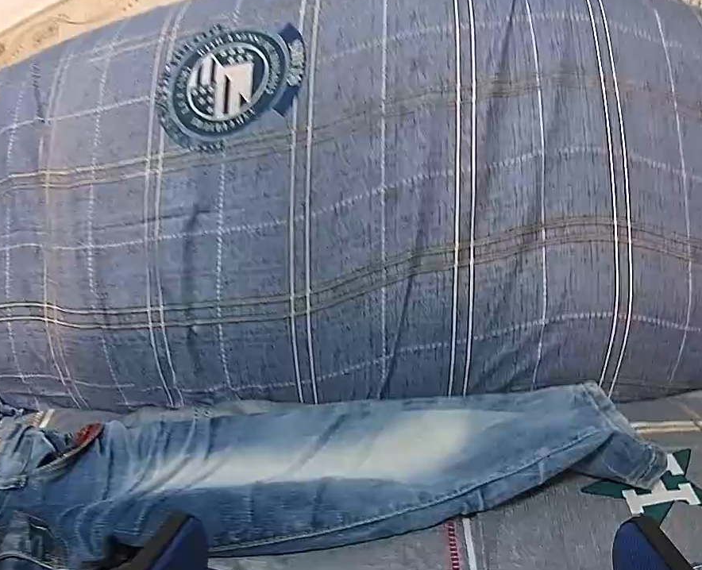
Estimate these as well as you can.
Q1. how far away is pixel 544,506 from pixel 476,367
(Unit: centimetres) Digits only.
A1. 17.8

Q2. what is distance between pixel 302,51 and pixel 557,525
(Unit: centimetres) Digits only.
A2. 47.1

Q3. Find the distance between pixel 161,421 and pixel 696,425. (Unit: centimetres) Digits only.
A3. 48.9

Q4. Is pixel 557,525 or pixel 161,421 the nearer one?
A4. pixel 557,525

Q5. Please verify whether the lens is less than 64 cm from pixel 696,425.
A5. Yep.

Q6. hey which is further back, pixel 544,506 or pixel 476,367
A6. pixel 476,367

Q7. Need depth of pixel 575,361 from the camera. (Unit: centimetres) Digits only.
A7. 43.6

